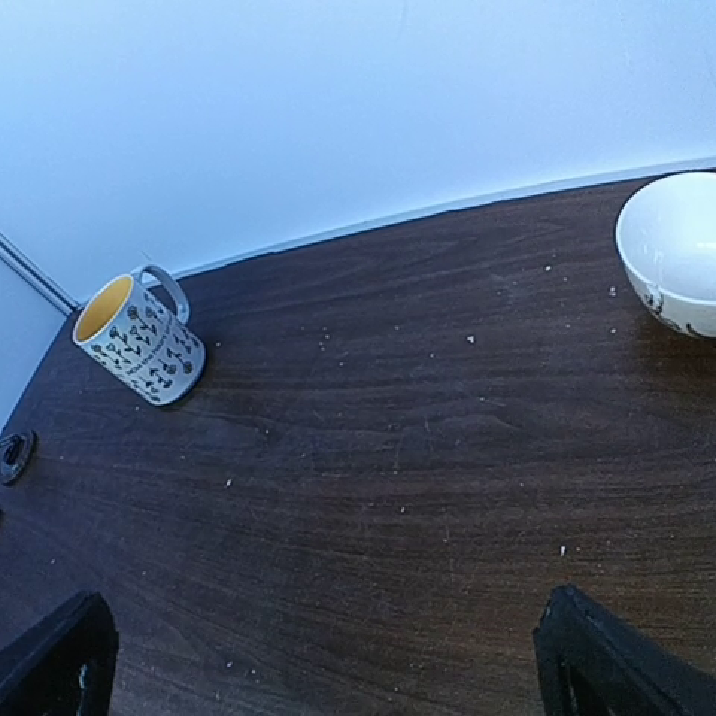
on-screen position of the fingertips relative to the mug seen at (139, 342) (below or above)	below
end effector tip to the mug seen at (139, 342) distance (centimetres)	40.8
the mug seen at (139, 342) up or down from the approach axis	down
